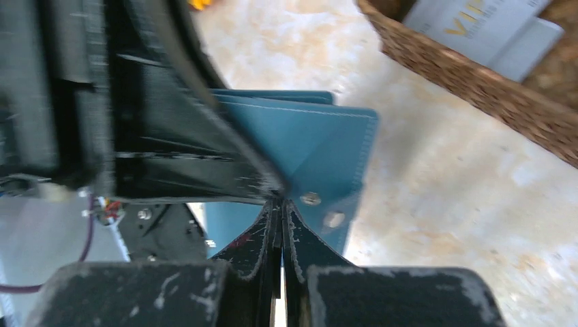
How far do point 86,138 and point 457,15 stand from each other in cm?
22.3

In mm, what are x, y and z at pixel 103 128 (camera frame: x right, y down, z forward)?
(-70, -14, 109)

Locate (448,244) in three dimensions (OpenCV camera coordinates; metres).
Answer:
(0.111, 0.055, 0.204)

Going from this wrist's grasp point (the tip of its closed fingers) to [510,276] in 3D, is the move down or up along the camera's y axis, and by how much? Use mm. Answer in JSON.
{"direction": "down", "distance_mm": 50}

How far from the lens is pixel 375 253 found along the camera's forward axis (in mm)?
229

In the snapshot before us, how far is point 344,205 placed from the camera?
0.156 metres

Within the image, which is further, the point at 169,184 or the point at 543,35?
the point at 543,35

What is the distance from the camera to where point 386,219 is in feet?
0.740

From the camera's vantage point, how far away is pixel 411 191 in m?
0.217

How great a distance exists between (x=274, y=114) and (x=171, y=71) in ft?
0.151

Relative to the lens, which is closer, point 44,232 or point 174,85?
point 174,85

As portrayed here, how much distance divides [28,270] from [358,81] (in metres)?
0.637

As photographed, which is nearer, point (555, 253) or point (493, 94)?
point (493, 94)

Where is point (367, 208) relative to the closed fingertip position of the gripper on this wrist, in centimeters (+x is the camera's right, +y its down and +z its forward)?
(6.6, 1.4, 8.4)

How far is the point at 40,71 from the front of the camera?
94mm

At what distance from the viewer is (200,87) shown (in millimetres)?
119

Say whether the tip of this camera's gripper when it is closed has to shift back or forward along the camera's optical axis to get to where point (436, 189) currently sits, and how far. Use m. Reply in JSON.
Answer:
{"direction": "forward", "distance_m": 0.060}

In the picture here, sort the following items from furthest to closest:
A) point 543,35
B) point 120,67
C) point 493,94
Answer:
point 543,35, point 493,94, point 120,67

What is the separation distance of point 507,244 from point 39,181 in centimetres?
24.9

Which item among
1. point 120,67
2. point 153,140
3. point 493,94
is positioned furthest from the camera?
point 493,94

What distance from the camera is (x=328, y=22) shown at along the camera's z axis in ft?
0.833

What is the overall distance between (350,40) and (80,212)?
0.449 meters

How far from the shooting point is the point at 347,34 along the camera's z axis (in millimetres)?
245

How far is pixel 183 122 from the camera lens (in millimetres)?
125

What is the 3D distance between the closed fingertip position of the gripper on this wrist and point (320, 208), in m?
0.022

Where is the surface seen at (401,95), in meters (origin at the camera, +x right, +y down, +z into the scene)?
(0.085, -0.053, 0.222)

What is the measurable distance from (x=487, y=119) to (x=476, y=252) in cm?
8.9
